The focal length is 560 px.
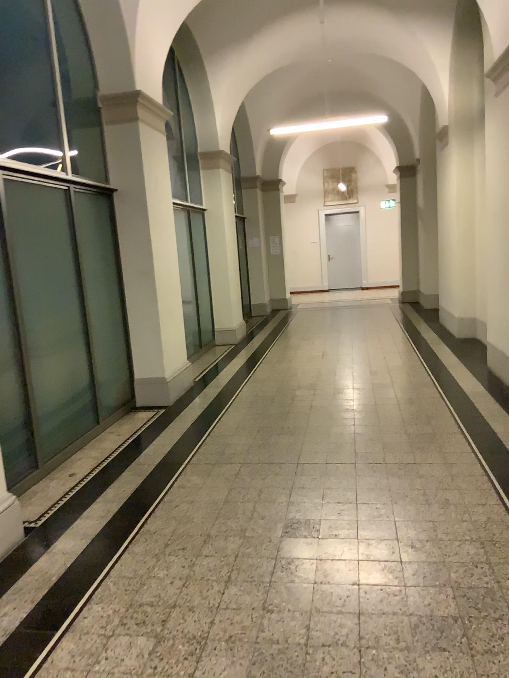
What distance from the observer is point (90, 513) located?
3.41m

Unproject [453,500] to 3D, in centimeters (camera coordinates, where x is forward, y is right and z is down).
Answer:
(320, 113, 96)

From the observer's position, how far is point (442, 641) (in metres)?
2.13

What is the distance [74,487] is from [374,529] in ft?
6.65

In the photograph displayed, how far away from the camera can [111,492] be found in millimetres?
3693

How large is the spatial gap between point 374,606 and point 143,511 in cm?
155

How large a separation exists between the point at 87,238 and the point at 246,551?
10.3 ft

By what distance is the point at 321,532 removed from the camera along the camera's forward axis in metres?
2.98

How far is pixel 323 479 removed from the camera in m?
3.65

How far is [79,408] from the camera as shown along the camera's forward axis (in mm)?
4707

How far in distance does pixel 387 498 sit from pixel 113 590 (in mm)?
1604

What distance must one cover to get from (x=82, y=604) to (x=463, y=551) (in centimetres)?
179

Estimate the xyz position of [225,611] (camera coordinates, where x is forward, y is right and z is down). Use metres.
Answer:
(2.40, -0.12, 1.19)

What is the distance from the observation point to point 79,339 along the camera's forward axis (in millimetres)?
4742

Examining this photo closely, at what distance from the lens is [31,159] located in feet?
13.2

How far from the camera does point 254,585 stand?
2568 mm

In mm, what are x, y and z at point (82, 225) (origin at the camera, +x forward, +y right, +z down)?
(4812, -1461, -909)

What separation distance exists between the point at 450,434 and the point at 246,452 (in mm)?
1544
